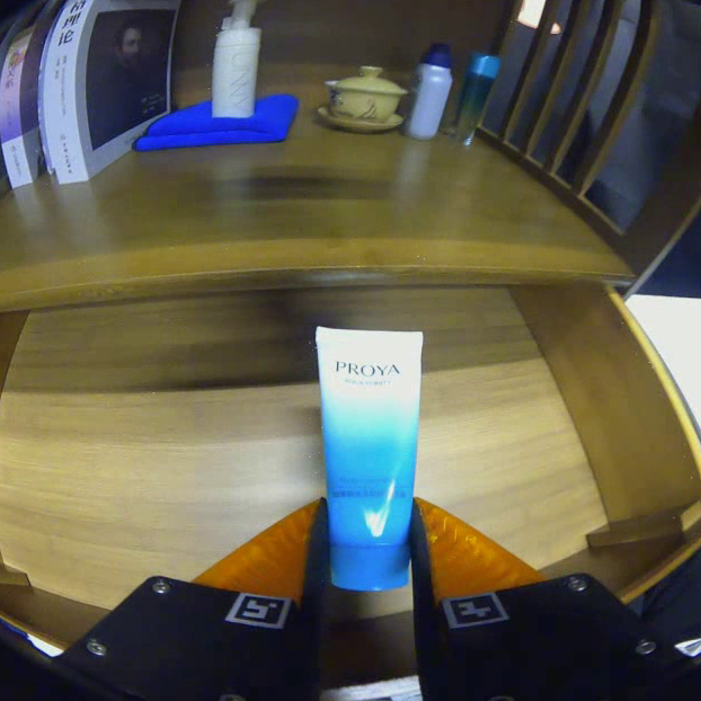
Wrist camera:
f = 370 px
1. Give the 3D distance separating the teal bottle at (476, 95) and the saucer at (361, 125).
5.5 inches
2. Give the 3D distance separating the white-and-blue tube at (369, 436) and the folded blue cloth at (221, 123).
12.1 inches
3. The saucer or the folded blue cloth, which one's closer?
the folded blue cloth
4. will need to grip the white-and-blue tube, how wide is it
1.2 inches
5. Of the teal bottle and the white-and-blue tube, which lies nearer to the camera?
the white-and-blue tube
